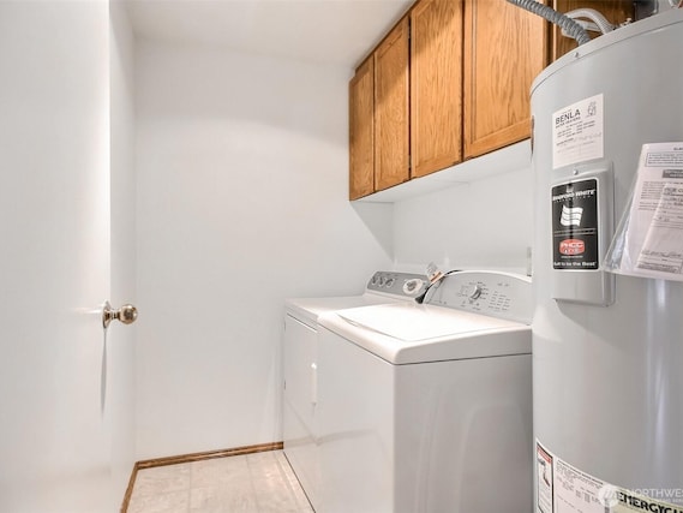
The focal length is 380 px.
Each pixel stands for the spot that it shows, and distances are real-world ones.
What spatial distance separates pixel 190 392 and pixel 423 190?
181cm

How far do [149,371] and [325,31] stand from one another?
217 centimetres

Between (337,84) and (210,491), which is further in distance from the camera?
(337,84)

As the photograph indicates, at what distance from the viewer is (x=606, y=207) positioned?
0.65m

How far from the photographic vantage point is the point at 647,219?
59 centimetres

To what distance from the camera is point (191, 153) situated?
89.2 inches

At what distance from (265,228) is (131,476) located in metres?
1.54

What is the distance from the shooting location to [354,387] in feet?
4.09

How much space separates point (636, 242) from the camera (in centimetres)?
60

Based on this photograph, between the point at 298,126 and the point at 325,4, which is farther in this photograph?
the point at 298,126

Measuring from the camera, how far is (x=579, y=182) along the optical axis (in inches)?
27.5

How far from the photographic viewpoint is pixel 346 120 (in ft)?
8.45

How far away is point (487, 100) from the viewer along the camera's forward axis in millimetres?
1347

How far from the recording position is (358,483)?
123 cm

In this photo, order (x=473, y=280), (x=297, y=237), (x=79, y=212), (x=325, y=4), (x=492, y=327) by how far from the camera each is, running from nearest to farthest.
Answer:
(x=79, y=212) → (x=492, y=327) → (x=473, y=280) → (x=325, y=4) → (x=297, y=237)

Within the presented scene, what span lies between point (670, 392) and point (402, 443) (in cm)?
61

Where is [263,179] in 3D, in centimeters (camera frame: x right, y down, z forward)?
(-49, -48, 240)

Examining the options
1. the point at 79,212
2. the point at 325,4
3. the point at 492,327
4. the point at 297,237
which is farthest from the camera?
the point at 297,237

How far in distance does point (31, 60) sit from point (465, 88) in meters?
1.35

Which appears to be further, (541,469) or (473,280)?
(473,280)

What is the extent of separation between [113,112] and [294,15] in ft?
3.44

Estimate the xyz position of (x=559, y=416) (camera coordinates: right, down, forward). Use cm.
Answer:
(42, 31, 77)

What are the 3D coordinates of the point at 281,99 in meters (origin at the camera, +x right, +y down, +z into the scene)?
(-0.39, -1.00, 2.43)
